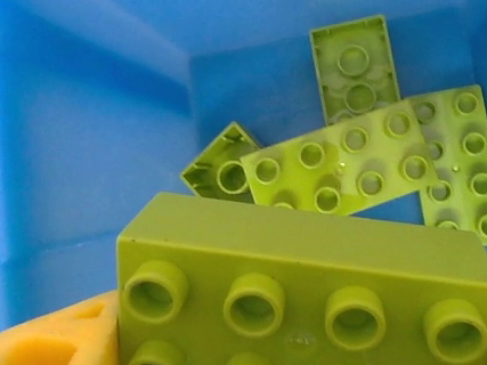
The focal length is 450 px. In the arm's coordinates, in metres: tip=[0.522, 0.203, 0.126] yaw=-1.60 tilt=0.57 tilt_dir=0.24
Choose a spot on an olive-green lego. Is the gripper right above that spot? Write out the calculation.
Olive-green lego: at (347, 319)
Where the gripper would land: (309, 315)
Error right in the picture ≈ 0.010 m
Error up in the picture ≈ 0.005 m
Picture right, in the arm's axes = (cos(yaw), sin(yaw)) = (cos(-1.60), sin(-1.60)) = (-0.029, -1.000)
Picture up, in the arm's axes = (-sin(yaw), cos(yaw)) = (1.000, -0.029)
Move = error right * picture right + error up * picture up = 0.010 * (-0.029, -1.000) + 0.005 * (1.000, -0.029) = (0.005, -0.010) m
New position = tip + move = (0.522, 0.203) + (0.005, -0.010) = (0.527, 0.193) m
Length of the move = sqrt(0.005^2 + (-0.010)^2) = 0.011 m
Lined up (within 0.02 m)? 0.011 < 0.02, so yes
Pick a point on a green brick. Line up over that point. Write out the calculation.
Green brick: at (367, 160)
Where the gripper would land: (309, 315)
Error right in the picture ≈ 0.010 m
Error up in the picture ≈ 0.036 m
Picture right, in the arm's axes = (cos(yaw), sin(yaw)) = (cos(-1.60), sin(-1.60)) = (-0.029, -1.000)
Picture up, in the arm's axes = (-sin(yaw), cos(yaw)) = (1.000, -0.029)
Move = error right * picture right + error up * picture up = 0.010 * (-0.029, -1.000) + 0.036 * (1.000, -0.029) = (0.036, -0.011) m
New position = tip + move = (0.522, 0.203) + (0.036, -0.011) = (0.558, 0.192) m
Length of the move = sqrt(0.036^2 + (-0.011)^2) = 0.038 m
Lined up before moving (within 0.02 m)? 0.038 >= 0.02, so no
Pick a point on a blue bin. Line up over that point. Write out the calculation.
Blue bin: at (132, 15)
Where the gripper would land: (309, 315)
Error right in the picture ≈ -0.068 m
Error up in the picture ≈ 0.085 m
Picture right, in the arm's axes = (cos(yaw), sin(yaw)) = (cos(-1.60), sin(-1.60)) = (-0.029, -1.000)
Picture up, in the arm's axes = (-sin(yaw), cos(yaw)) = (1.000, -0.029)
Move = error right * picture right + error up * picture up = -0.068 * (-0.029, -1.000) + 0.085 * (1.000, -0.029) = (0.087, 0.066) m
New position = tip + move = (0.522, 0.203) + (0.087, 0.066) = (0.609, 0.269) m
Length of the move = sqrt(0.087^2 + 0.066^2) = 0.109 m
Lined up before moving (within 0.02 m)? 0.109 >= 0.02, so no
